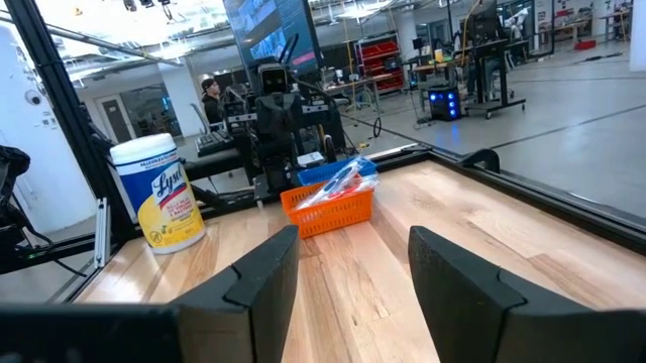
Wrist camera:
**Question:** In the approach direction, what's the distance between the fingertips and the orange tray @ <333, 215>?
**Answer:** 38.0 cm

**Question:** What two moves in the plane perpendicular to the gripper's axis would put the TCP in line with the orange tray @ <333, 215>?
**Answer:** right 0.5 cm / down 17.8 cm

